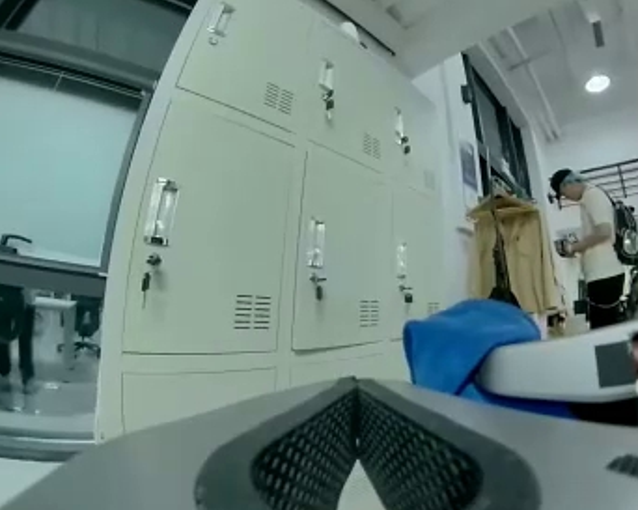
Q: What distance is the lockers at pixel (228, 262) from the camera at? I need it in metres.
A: 0.489
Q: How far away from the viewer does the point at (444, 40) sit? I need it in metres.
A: 1.411
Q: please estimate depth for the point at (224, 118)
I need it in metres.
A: 0.504
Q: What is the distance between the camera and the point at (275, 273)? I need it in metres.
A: 0.539
